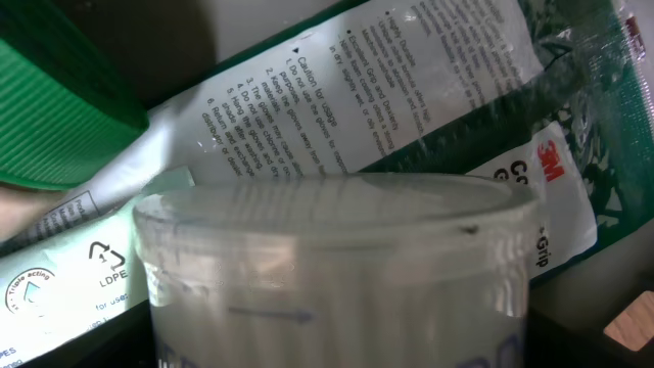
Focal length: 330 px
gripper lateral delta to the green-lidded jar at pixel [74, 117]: left: 5.0 centimeters
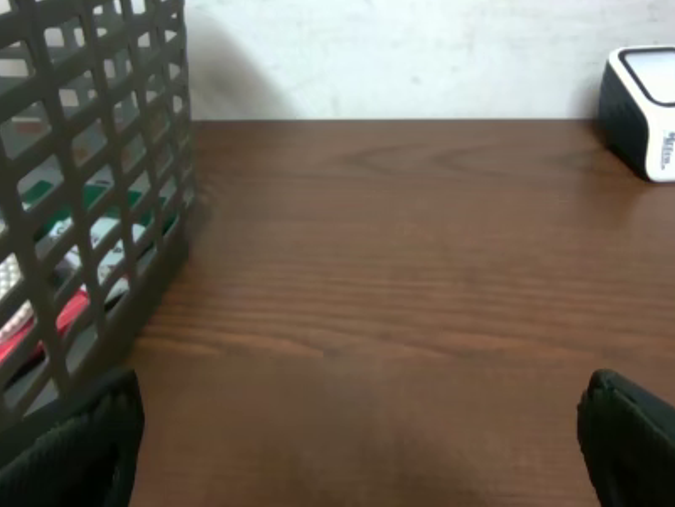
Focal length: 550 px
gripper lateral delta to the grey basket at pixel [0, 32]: left: 11.7 centimeters
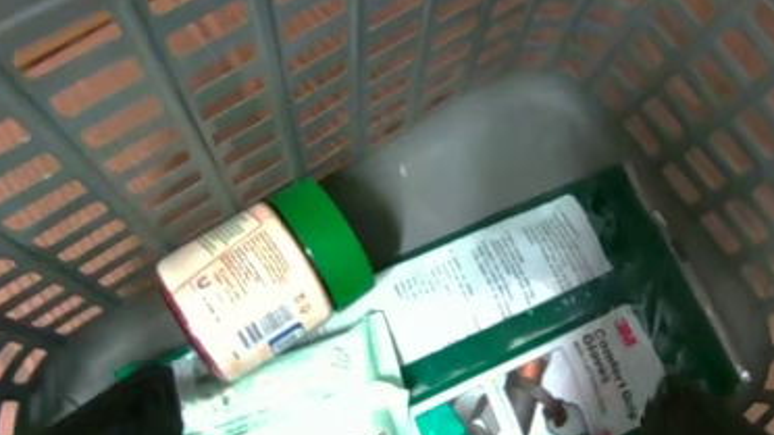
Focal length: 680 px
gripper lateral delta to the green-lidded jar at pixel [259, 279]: left: 7.0 centimeters
